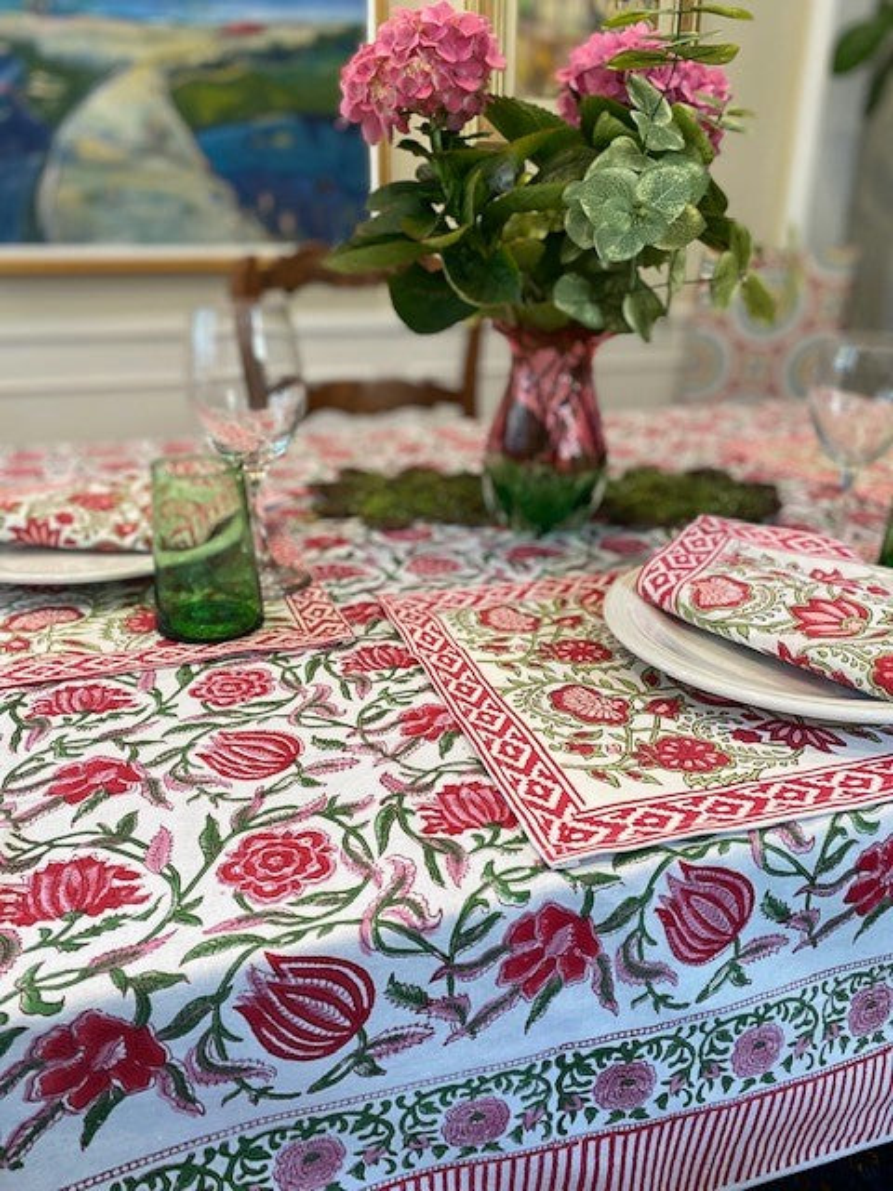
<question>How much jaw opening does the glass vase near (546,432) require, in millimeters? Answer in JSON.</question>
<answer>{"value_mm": 104}</answer>
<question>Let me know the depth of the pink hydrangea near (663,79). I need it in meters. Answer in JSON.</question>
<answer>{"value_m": 1.307}</answer>
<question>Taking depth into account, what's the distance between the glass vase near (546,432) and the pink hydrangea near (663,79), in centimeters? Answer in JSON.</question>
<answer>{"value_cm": 32.8}</answer>
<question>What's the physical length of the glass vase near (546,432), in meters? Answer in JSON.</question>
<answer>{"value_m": 0.185}</answer>
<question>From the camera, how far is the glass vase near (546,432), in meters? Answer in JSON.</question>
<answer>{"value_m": 1.473}</answer>
